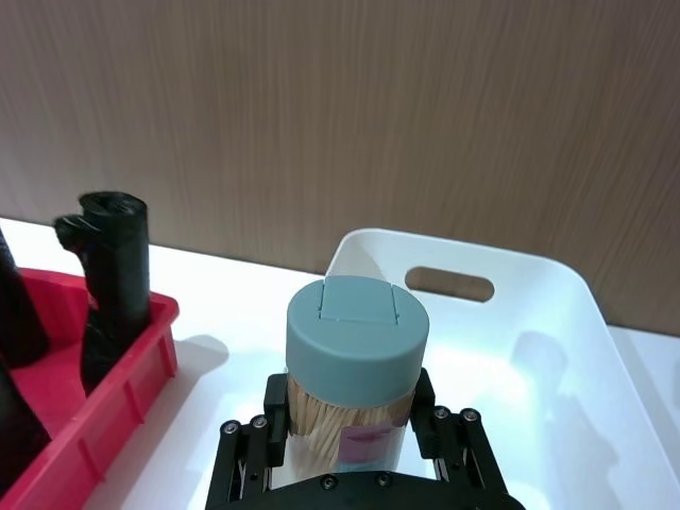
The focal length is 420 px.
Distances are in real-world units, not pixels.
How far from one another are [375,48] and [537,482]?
14.60 inches

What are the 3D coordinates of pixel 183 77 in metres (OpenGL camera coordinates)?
(-0.153, 0.177, -0.411)

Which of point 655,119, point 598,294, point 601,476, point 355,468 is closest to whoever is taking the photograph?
point 355,468

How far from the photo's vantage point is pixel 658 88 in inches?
13.21

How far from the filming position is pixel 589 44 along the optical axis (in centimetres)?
32.9

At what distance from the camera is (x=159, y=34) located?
0.393m

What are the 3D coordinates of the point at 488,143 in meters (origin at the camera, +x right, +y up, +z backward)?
(0.139, 0.104, -0.387)

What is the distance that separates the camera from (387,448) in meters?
0.139

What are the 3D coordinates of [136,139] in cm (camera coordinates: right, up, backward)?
(-22.4, 12.8, -46.0)

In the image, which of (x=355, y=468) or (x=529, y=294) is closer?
(x=355, y=468)

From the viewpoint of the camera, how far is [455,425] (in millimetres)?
138

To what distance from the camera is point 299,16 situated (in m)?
0.361

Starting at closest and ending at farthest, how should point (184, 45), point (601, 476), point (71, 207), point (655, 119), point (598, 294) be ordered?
1. point (601, 476)
2. point (655, 119)
3. point (184, 45)
4. point (598, 294)
5. point (71, 207)

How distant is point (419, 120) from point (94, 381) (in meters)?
0.351

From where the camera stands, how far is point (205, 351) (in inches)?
15.61

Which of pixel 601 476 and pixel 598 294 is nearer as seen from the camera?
pixel 601 476

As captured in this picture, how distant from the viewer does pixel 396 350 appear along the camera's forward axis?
4.76 inches

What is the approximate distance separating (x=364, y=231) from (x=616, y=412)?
21.7 cm

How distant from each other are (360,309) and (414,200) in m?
0.313

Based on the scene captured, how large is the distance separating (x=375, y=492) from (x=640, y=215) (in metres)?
0.409

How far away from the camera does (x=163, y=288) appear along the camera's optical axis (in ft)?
1.541

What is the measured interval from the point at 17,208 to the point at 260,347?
414 millimetres

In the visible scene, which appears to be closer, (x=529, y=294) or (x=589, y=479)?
(x=589, y=479)
